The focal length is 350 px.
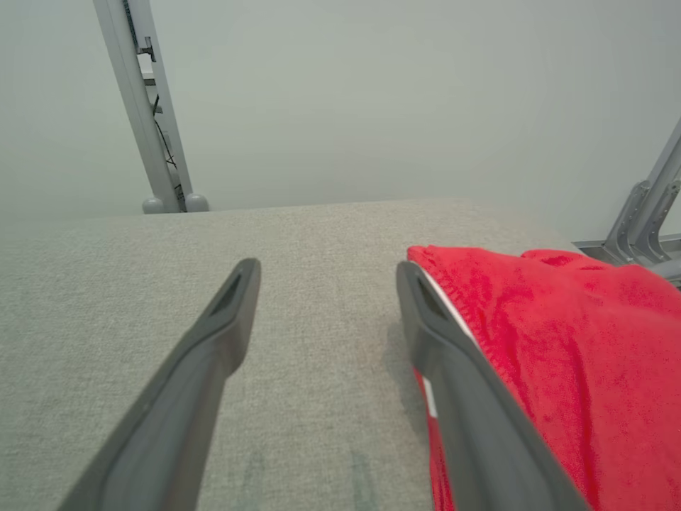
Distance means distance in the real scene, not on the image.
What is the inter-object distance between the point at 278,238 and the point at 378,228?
0.096 m

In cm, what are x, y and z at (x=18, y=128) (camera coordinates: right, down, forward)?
(-51.1, -20.1, 52.2)

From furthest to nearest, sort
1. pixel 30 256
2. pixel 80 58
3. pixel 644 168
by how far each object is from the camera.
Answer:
pixel 644 168 > pixel 80 58 > pixel 30 256

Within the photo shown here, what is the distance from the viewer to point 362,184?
0.677 metres

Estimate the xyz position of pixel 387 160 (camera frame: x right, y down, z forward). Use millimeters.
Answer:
(88, -179, 654)

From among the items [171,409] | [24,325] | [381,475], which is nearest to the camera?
[171,409]

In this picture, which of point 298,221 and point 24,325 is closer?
point 24,325

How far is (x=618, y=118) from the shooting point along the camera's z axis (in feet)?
2.151

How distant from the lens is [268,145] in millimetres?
611

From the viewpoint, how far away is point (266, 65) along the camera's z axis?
0.538 m

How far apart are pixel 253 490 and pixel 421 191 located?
0.627m

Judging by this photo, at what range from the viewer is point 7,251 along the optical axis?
0.967ft

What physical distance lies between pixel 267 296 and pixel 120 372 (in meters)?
0.099

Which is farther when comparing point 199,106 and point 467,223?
point 199,106

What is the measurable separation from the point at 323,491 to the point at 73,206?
0.687 m

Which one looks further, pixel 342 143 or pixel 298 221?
pixel 342 143

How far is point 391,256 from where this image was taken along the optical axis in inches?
11.65

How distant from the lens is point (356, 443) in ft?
0.561

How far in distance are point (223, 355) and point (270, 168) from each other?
595 mm

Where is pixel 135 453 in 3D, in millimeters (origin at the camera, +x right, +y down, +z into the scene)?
(-34, 33, 57)

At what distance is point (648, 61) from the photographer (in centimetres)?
59.9

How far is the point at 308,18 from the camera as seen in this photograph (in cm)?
50.8

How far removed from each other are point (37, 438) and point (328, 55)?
568mm
